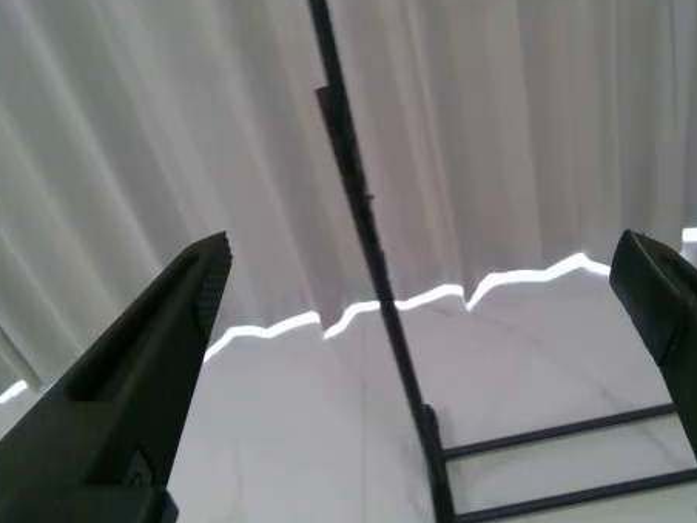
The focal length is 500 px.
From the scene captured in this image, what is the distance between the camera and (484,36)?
1.174 metres

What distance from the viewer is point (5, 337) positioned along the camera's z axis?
154.2 centimetres

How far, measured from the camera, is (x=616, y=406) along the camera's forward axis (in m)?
0.987

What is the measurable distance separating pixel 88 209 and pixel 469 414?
110.9cm

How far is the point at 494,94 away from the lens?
1237 millimetres

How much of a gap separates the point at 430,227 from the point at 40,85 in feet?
3.391

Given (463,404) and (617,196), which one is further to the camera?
(617,196)

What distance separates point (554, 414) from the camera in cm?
101.6

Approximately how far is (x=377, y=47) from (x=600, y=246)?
2.724 feet

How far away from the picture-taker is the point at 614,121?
1236 mm

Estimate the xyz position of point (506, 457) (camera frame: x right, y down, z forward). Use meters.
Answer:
(0.310, 0.383, 0.957)

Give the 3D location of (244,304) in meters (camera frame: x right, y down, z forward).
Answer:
(-0.314, 0.132, 1.563)

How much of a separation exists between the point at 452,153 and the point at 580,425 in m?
0.721

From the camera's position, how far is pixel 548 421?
100.5 cm

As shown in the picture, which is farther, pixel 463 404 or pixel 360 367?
pixel 360 367

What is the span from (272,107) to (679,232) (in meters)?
1.161

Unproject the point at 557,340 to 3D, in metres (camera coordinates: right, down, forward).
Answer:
(0.517, 0.194, 1.200)

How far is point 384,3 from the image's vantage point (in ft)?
3.765

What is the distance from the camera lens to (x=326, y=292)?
1.482 m

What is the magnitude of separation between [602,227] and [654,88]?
38.0cm
